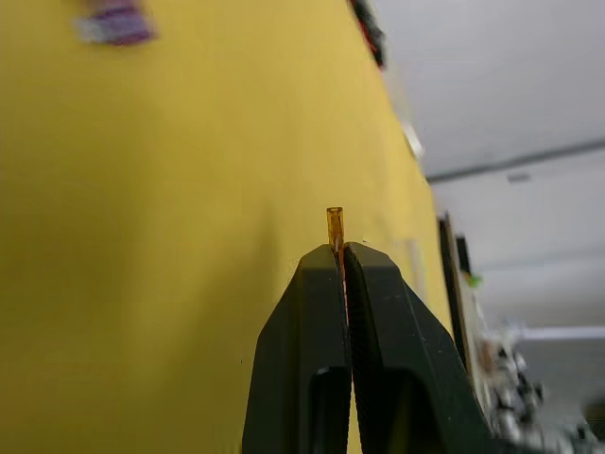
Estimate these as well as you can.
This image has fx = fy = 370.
[INFO] nearer of the spot at pixel (20, 78) and the orange fuse at (336, 227): the spot at pixel (20, 78)
[INFO] the spot at pixel (258, 264) depth from viewpoint: 13.5 cm
[INFO] camera-to-spot at pixel (247, 220) distance: 13.3 cm
